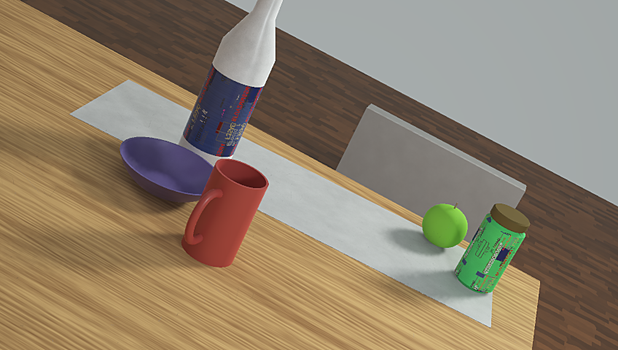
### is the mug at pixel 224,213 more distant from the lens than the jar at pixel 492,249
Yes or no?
no

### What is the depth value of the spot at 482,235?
1.36 meters

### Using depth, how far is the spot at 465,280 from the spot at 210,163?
0.40 meters

